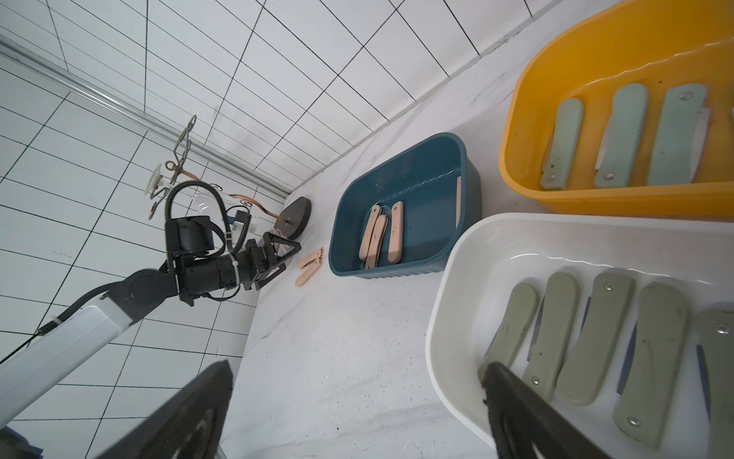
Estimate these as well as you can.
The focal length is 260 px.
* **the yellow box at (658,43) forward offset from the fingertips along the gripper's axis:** 201 millimeters
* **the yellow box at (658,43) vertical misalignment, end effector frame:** 122 millimeters up
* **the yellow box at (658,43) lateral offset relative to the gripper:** 256 millimeters to the right
